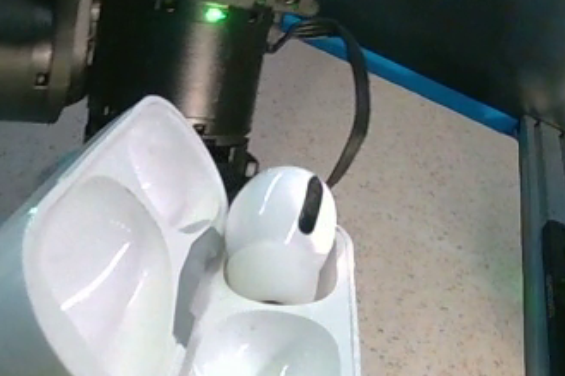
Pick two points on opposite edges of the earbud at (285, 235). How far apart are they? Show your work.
Real size ≈ 1.5 cm
Opposite edges: (225, 235), (334, 235)
Apparent size = 334 - 225 = 109 px
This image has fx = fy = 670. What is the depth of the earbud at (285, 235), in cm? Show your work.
Distance = focal length * real size / apparent size = 670 * 1.5 / 109 = 9.2 cm
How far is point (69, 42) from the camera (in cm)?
18.3
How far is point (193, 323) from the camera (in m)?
0.076
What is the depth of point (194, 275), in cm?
8.4
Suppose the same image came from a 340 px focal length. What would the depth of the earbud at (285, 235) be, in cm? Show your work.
Distance = focal length * real size / apparent size = 340 * 1.5 / 109 = 4.7 cm
